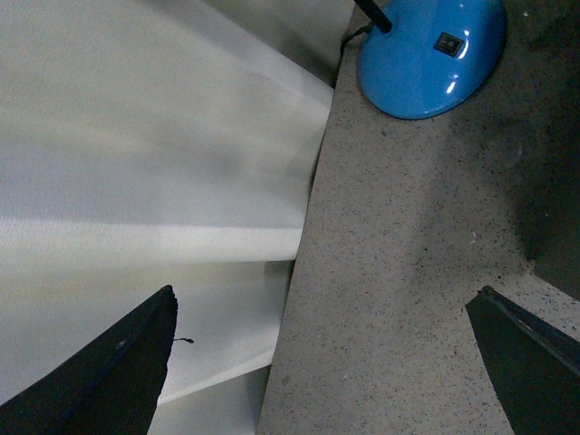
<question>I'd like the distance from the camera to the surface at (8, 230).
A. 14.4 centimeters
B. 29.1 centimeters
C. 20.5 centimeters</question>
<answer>C</answer>
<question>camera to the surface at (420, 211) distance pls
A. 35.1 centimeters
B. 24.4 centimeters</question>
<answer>A</answer>
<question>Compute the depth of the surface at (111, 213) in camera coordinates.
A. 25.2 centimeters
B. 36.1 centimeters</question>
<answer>A</answer>
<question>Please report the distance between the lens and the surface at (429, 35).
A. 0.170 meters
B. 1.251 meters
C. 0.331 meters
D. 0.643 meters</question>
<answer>C</answer>
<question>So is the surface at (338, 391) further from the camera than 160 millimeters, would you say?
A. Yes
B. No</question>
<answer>A</answer>
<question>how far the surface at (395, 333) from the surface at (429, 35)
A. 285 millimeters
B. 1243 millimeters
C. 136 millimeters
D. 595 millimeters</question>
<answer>A</answer>
